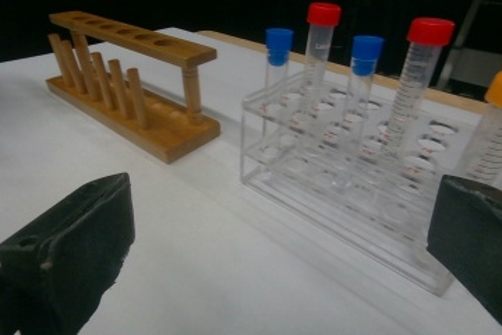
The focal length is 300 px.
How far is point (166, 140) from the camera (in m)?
0.27
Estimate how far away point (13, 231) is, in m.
0.20
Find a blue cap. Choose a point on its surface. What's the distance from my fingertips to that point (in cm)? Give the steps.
Where the fingertips would meet: pixel (273, 184), depth ≈ 11.2 cm
Blue cap: pixel (279, 35), depth ≈ 17.8 cm
Forward = object depth − fingertip depth = 17.8 − 11.2 = 6.6 cm
Right of the fingertips ≈ 0.9 cm
Down from the fingertips ≈ -8.4 cm
Straight-line distance = √(forward² + right² + down²) = √(6.6² + 0.9² + (-8.4)²) = 10.7 cm
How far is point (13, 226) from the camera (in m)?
0.21
